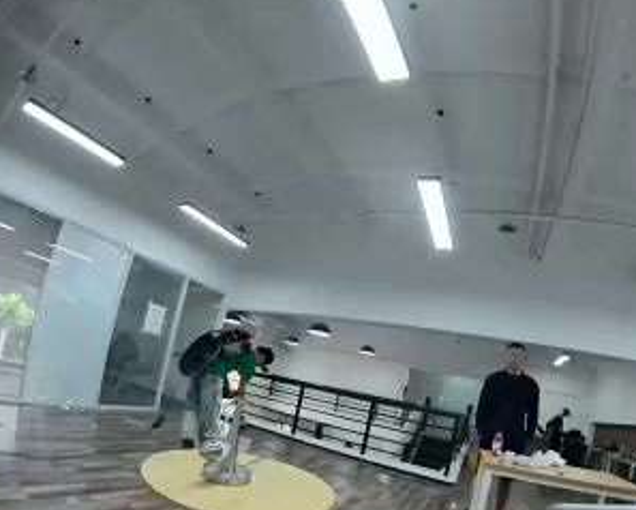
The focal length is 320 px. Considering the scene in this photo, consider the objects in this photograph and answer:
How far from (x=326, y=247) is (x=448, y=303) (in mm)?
2333

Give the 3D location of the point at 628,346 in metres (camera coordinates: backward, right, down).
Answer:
(-3.041, 4.078, 0.883)

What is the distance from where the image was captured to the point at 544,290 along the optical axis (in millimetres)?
3890

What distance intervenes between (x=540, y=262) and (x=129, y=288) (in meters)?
6.096

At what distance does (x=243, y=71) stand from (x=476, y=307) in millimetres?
4026

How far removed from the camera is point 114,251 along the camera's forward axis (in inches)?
183.18

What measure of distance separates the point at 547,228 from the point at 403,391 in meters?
3.572

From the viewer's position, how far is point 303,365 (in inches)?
262.01

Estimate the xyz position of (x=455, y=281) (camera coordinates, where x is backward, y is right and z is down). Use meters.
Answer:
(-4.518, 1.991, 0.318)

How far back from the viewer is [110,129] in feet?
13.876

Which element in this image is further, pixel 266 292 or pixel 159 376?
pixel 266 292

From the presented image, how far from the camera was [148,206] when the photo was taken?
16.937 feet

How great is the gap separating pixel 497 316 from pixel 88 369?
587.6 centimetres

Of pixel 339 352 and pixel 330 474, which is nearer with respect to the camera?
pixel 330 474

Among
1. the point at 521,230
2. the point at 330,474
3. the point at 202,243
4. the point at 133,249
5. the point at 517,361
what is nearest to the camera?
the point at 517,361

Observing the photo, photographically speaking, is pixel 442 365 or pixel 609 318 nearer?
pixel 609 318

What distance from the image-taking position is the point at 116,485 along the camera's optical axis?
1.800 meters

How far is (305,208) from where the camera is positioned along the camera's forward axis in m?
5.495

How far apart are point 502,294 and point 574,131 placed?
2.439 m

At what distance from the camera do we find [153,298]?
508.5 centimetres

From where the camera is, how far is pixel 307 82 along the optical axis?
10.908 ft

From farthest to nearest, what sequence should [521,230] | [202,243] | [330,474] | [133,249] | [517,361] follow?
[202,243]
[133,249]
[521,230]
[330,474]
[517,361]

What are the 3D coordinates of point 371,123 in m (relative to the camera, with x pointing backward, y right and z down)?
(-3.555, 0.539, -1.435)
